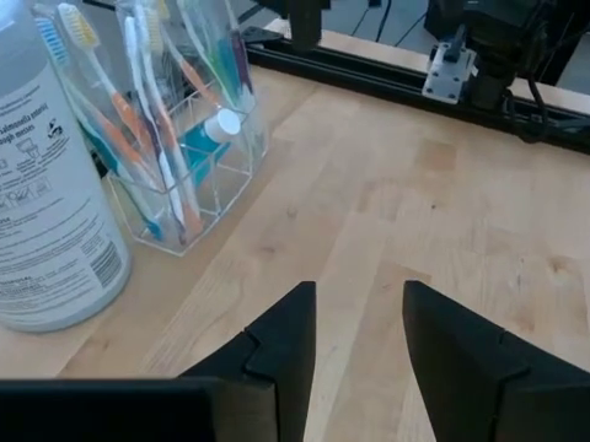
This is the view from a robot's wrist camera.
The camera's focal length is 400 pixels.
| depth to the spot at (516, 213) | 416 mm |
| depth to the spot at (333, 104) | 545 mm |
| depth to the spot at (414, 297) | 94 mm |
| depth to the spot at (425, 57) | 653 mm |
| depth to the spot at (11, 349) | 299 mm |
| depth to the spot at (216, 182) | 429 mm |
